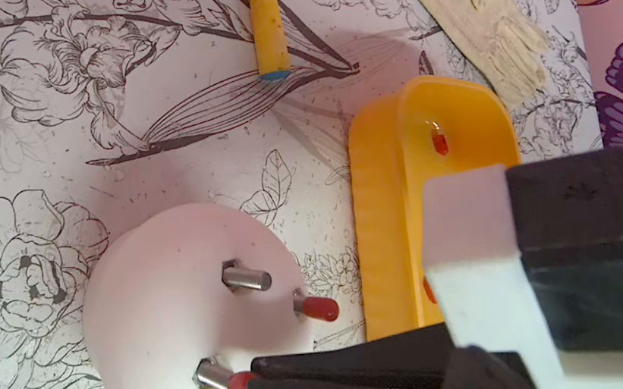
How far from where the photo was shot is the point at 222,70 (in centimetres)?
38.2

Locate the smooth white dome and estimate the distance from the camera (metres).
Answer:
(158, 323), 0.236 metres

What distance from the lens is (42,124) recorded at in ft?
0.94

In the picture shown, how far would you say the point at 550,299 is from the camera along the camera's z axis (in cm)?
12.6

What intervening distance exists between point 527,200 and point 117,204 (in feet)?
0.84

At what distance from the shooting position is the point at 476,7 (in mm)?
619

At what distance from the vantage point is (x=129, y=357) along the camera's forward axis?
0.24m

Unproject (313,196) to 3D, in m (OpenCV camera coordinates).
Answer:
(-0.002, -0.001, 0.437)

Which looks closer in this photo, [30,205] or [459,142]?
[30,205]

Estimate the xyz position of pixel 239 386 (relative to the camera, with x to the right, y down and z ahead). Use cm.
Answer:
(-3.1, 6.8, 21.5)

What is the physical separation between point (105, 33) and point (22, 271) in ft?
0.49

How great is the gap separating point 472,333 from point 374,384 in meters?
0.07

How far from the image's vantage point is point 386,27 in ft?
1.70

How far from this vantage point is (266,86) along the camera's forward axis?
0.41m

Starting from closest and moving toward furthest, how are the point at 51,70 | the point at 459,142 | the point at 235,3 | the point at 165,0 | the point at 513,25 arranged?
the point at 51,70 → the point at 165,0 → the point at 235,3 → the point at 459,142 → the point at 513,25

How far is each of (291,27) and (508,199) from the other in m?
0.34

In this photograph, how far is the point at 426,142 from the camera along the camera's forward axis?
0.54 m

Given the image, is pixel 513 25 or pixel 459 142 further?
pixel 513 25
